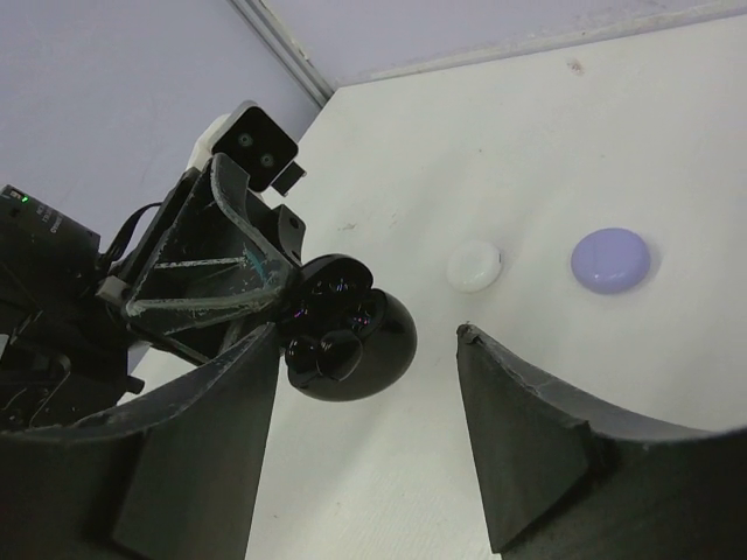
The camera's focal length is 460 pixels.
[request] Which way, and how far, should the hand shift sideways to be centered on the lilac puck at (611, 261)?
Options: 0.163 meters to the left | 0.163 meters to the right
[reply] 0.163 meters to the right
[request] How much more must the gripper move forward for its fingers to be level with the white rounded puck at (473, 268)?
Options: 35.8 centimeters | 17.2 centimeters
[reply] 17.2 centimeters
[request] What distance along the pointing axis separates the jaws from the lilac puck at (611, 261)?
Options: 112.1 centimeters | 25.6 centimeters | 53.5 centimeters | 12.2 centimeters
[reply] 12.2 centimeters
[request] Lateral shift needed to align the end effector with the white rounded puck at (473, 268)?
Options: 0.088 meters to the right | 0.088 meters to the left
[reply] 0.088 meters to the right
